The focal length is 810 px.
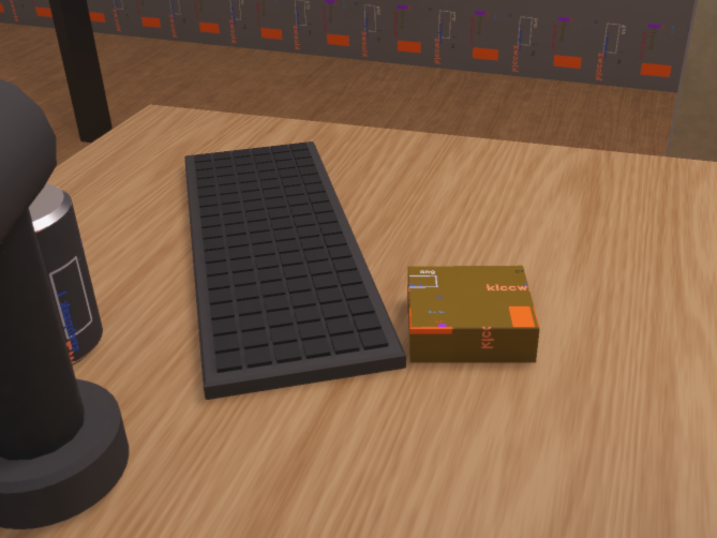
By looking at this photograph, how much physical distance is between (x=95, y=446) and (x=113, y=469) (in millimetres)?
21

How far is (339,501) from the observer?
1.433ft

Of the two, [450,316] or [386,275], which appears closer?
[450,316]

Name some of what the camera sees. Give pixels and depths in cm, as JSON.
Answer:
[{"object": "box", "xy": [471, 315], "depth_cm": 52.8}, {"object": "keyboard", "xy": [280, 275], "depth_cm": 59.8}]

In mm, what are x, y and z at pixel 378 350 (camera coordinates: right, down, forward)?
(13, 53, 524)

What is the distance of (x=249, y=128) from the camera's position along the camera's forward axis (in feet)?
2.914

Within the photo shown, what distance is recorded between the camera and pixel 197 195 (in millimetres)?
721

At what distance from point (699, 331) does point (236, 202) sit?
1.255ft

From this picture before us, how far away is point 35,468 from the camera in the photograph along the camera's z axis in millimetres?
415

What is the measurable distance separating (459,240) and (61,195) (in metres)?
0.314

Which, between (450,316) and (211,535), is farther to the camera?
(450,316)

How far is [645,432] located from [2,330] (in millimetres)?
355

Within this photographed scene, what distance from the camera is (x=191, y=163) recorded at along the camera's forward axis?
0.780 m

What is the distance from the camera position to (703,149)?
1.513 metres

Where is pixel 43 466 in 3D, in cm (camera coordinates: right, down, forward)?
(-16.3, 10.2, 41.6)

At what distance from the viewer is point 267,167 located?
2.491ft

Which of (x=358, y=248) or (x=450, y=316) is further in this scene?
(x=358, y=248)

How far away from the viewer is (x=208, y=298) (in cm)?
58.1
